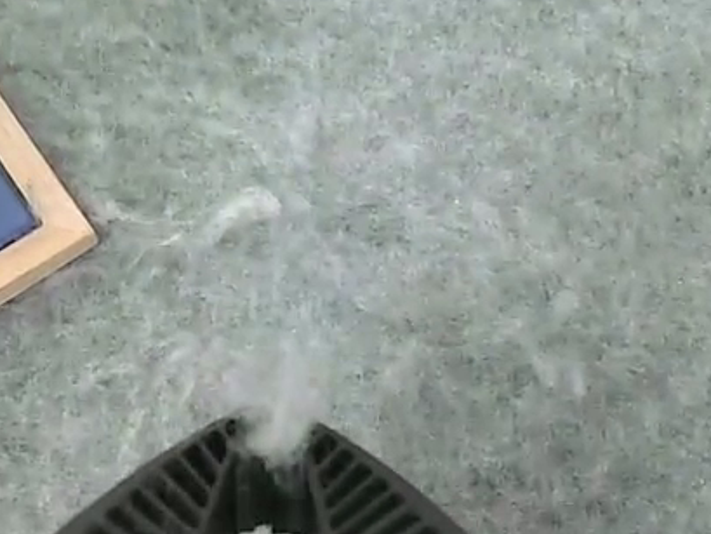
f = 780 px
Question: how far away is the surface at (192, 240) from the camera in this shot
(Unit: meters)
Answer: Estimated at 0.229 m.

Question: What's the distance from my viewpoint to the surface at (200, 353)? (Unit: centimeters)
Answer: I'd say 21.9 cm.

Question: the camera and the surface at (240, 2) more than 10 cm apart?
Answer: yes

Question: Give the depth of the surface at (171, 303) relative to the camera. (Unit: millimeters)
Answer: 223 mm from the camera.

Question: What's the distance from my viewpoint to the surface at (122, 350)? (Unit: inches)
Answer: Looks like 8.5 in.

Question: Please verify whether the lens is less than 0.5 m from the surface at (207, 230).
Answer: yes

